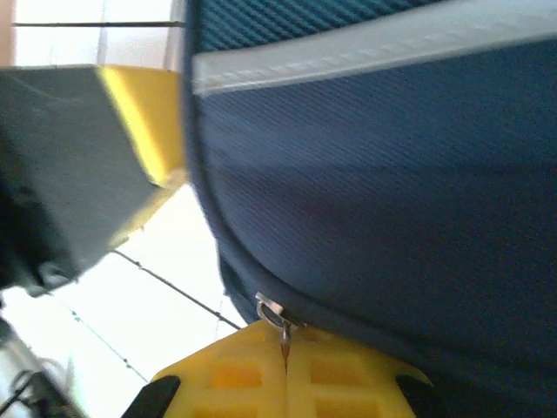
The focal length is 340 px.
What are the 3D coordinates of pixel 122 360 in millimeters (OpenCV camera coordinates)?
(-150, 142, 327)

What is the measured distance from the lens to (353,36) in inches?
2.70

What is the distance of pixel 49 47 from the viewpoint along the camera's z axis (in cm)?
37.7

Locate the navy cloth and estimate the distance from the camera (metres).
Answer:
(392,183), 0.069 metres

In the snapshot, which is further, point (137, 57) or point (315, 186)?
point (137, 57)

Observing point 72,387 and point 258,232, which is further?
point 72,387

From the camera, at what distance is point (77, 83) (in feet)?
0.294

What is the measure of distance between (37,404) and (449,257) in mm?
521

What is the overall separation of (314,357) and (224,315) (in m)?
0.188

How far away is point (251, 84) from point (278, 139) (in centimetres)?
1.5

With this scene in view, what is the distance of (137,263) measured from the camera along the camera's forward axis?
0.999ft

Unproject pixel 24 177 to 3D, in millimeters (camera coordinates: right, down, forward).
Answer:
(-70, -10, 94)

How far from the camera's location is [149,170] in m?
0.095

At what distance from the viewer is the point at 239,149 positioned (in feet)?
0.274

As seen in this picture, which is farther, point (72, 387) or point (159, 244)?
point (72, 387)

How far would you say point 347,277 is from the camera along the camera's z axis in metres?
0.075

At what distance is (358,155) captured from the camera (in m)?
0.071

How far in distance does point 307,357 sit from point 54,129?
0.087m
